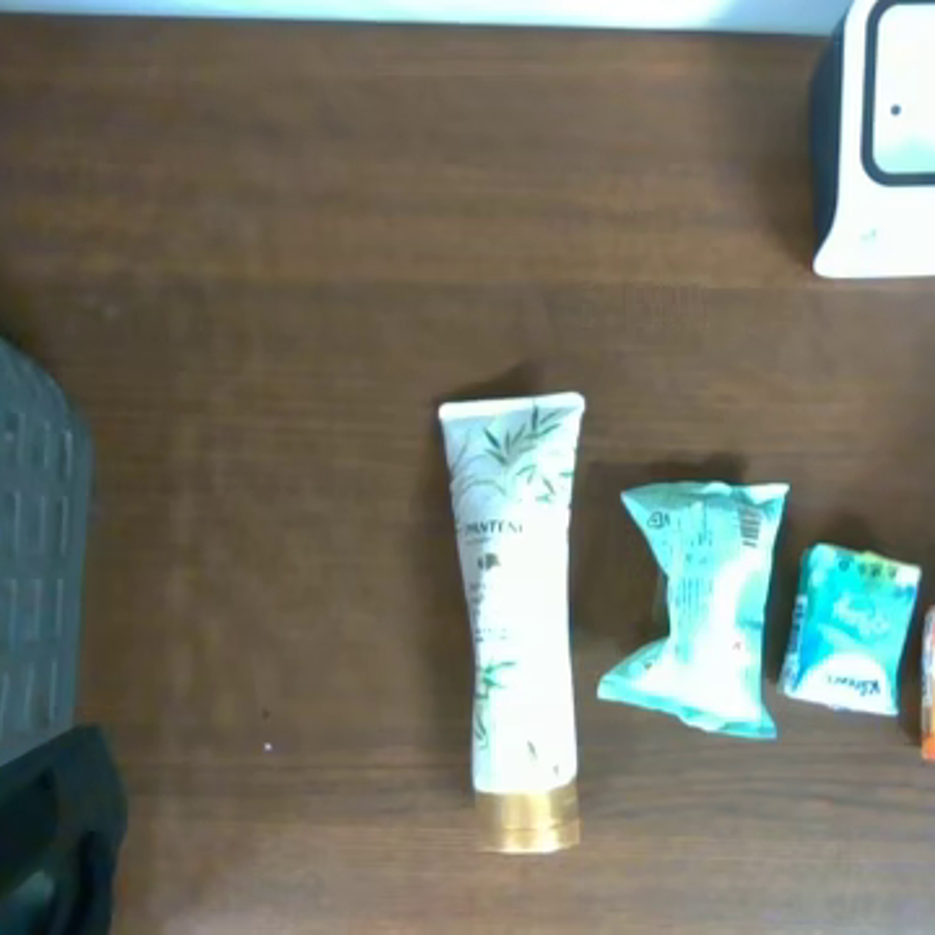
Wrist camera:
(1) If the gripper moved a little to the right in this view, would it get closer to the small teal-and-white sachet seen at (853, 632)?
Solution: yes
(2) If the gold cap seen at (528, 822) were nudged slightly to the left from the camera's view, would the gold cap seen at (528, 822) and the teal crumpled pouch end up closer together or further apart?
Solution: further apart
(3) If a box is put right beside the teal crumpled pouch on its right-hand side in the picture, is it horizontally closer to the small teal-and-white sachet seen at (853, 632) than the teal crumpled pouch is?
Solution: yes
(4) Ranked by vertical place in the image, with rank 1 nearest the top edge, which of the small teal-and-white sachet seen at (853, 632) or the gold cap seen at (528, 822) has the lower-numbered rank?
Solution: the small teal-and-white sachet
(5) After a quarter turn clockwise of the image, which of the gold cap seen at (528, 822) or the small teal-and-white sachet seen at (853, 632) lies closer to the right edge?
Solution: the small teal-and-white sachet
